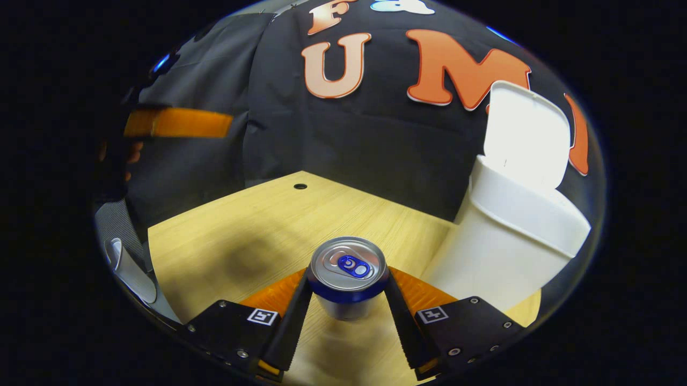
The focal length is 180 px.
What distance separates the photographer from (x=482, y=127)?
27.0 cm

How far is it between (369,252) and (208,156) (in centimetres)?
86.5

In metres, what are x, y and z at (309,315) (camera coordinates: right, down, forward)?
(-0.058, 0.210, 0.208)

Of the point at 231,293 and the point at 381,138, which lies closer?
the point at 231,293

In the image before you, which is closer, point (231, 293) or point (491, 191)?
point (491, 191)

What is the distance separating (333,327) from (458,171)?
472 millimetres

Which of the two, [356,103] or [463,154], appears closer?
[463,154]

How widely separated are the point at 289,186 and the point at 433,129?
0.514 m

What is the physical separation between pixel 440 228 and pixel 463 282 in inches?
13.52

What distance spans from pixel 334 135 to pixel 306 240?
0.394 m

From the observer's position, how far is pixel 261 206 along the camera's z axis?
479 mm

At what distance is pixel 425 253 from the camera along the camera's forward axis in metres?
0.353

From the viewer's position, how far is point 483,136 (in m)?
0.282

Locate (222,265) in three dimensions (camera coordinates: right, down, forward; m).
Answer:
(-0.256, 0.158, 0.264)

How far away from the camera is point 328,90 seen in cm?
44.6

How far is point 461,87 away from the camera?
0.780ft

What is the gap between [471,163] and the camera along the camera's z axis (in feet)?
1.119

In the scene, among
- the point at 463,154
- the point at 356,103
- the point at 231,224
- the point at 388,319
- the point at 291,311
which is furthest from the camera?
the point at 356,103

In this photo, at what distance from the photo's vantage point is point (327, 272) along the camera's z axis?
9.9 centimetres

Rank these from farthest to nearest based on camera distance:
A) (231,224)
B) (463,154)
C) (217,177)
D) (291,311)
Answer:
(217,177) → (231,224) → (463,154) → (291,311)

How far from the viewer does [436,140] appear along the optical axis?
1.204ft

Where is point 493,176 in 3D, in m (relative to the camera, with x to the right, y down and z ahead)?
(0.119, -0.020, 0.100)

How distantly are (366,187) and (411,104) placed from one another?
34.9 cm
